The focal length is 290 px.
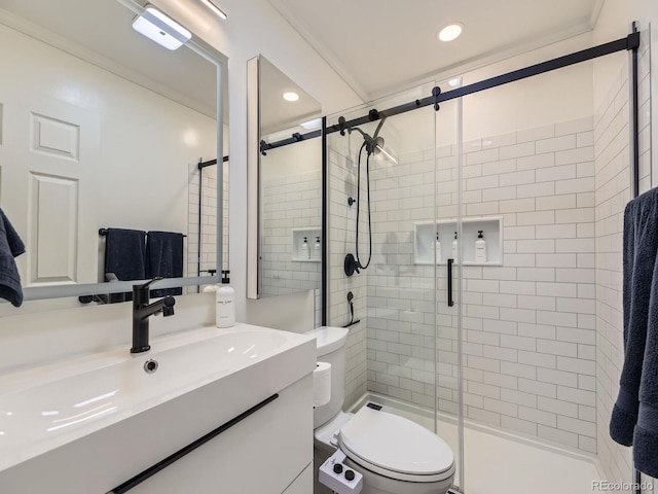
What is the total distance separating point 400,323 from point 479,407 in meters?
0.93

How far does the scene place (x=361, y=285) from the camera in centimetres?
210

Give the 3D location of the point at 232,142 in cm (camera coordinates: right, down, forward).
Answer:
(-44, -48, 132)

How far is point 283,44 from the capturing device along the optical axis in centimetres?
163

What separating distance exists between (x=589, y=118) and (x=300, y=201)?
75.0 inches

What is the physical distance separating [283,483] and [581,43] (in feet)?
9.19

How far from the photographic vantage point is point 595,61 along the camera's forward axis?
176 cm

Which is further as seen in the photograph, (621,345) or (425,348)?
(425,348)

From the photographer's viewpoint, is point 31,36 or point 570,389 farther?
point 570,389

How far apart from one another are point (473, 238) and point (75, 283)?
7.54 ft

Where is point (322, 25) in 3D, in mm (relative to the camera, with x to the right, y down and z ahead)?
(-40, -1339, 1731)

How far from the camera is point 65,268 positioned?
84 cm

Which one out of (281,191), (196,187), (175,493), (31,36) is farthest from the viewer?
(281,191)

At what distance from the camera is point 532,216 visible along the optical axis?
197cm

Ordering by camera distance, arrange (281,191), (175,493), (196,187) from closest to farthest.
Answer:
(175,493), (196,187), (281,191)

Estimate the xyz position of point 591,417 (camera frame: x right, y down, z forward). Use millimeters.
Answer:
(1656, 1073, 1806)

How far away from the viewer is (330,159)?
201cm

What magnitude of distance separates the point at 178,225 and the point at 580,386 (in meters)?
2.51

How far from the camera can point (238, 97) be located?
4.45 ft

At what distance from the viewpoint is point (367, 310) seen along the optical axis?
2117 millimetres

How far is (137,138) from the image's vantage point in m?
1.02

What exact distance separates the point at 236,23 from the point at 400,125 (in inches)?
42.7

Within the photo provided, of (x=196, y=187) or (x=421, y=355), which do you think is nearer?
(x=196, y=187)
